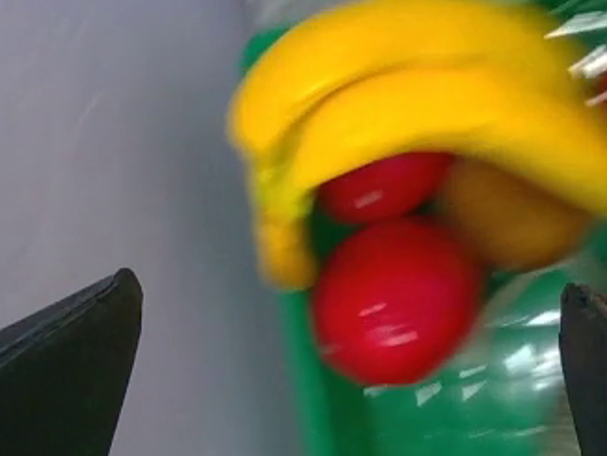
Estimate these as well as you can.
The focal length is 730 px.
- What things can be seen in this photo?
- Yellow bananas, round red items and a brownish-orange item are in a green container on a grey surface, with dark gripper fingers at the edges.
- Work out how far the banana at column 427, row 103 is from the camera's viewpoint. Tell me briefly.
- Looks like 23.8 cm.
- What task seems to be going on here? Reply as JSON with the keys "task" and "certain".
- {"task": "picking or placing fruit-like items at a green container", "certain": false}
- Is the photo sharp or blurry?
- Blurry, with motion blur
- Roughly how far is the point at column 250, row 447 from the banana at column 427, row 103 in the actual scene? Tell me briefly.
- Approximately 22.1 cm.
- From where this photo was taken, how far away is the point at column 410, row 125? Tell me briefly.
- About 24.0 cm from the camera.
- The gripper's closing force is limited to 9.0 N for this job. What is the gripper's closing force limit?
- The closing force limit is 9.0 N.
